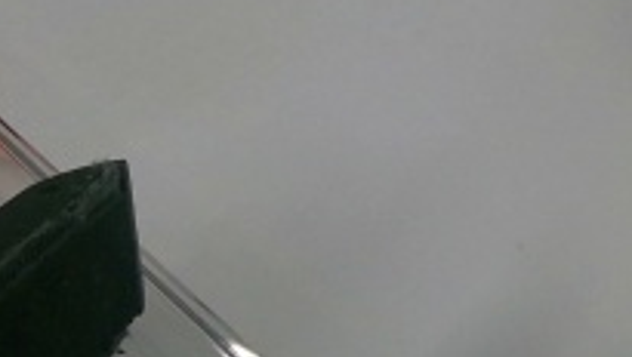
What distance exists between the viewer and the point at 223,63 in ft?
0.83

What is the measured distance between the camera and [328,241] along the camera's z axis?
8.04 inches

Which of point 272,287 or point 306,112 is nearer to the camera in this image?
point 272,287

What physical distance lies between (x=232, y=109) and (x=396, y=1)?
9.0 cm

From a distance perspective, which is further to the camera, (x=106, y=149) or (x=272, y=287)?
(x=106, y=149)

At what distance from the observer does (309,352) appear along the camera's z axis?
0.599ft

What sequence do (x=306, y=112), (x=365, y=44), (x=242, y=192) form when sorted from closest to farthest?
1. (x=242, y=192)
2. (x=306, y=112)
3. (x=365, y=44)

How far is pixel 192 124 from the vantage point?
23.4cm

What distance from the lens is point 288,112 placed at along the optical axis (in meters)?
0.24

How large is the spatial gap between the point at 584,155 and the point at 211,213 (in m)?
0.13

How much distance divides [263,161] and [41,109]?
78 mm

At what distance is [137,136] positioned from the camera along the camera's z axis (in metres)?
0.23

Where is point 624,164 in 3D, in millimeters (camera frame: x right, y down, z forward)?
(109, -5, 224)

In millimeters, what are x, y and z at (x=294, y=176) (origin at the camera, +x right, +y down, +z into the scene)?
(-6, -1, 220)

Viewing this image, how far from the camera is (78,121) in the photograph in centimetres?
23.4

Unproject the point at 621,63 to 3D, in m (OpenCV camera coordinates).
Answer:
(0.124, -0.047, 0.258)

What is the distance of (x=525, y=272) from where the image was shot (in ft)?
0.65

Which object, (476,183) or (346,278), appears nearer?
(346,278)

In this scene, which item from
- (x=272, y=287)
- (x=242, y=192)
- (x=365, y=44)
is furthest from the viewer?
(x=365, y=44)

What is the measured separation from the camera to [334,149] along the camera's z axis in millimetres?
227

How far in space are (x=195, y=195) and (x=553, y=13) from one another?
0.560 ft

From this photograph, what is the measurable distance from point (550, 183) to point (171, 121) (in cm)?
13.0

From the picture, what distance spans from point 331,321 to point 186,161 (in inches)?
2.89
